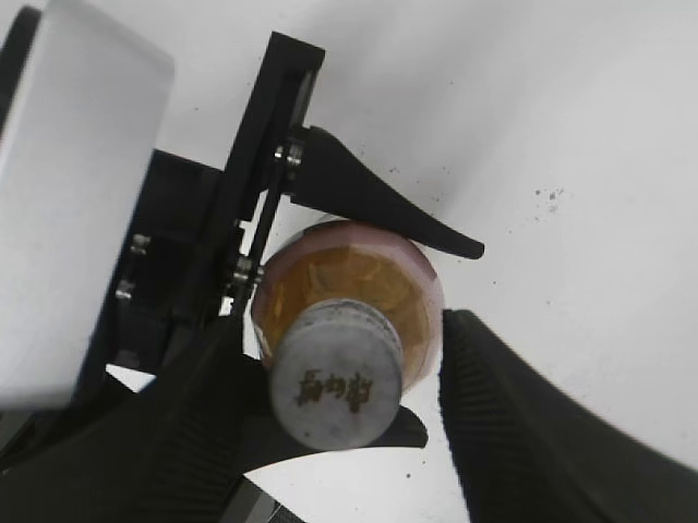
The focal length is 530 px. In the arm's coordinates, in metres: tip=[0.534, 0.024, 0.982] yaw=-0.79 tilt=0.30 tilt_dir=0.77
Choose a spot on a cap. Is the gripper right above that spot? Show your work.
Cap: at (334, 388)
Spot straight below the gripper: (346, 353)
Offset right in the picture ≈ -0.003 m
Offset up in the picture ≈ -0.007 m
Picture right, in the arm's axes = (cos(yaw), sin(yaw)) = (cos(-0.79), sin(-0.79)) = (0.704, -0.710)
Picture up, in the arm's axes = (-sin(yaw), cos(yaw)) = (0.710, 0.704)
Move = offset right × picture right + offset up × picture up = -0.003 × (0.704, -0.710) + (-0.007) × (0.710, 0.704) = (-0.007, -0.003) m
New position = tip + move = (0.534, 0.024) + (-0.007, -0.003) = (0.527, 0.021) m
Distance to move = √((-0.007)² + (-0.003)²) = 0.008 m
Lined up (within 0.02 m)? 0.008 < 0.02, so yes
